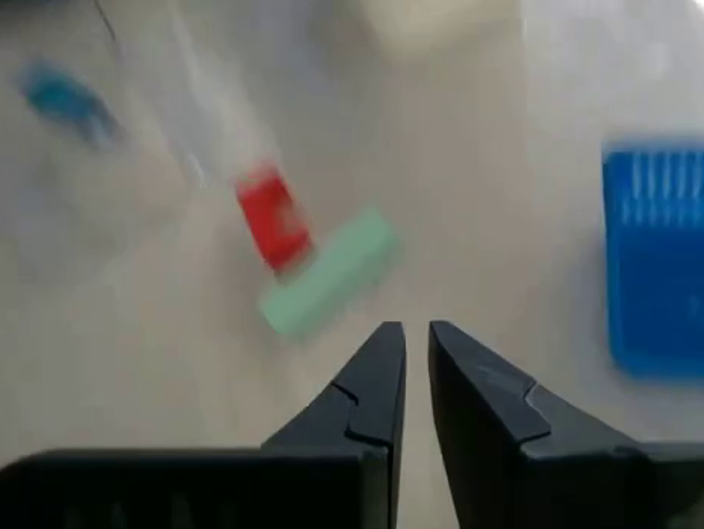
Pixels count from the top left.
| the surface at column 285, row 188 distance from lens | 13 inches. |
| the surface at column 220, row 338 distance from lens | 12 inches. |
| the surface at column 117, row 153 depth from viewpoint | 15 inches. |
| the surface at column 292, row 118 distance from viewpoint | 14 inches. |
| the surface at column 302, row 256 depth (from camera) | 12 inches. |
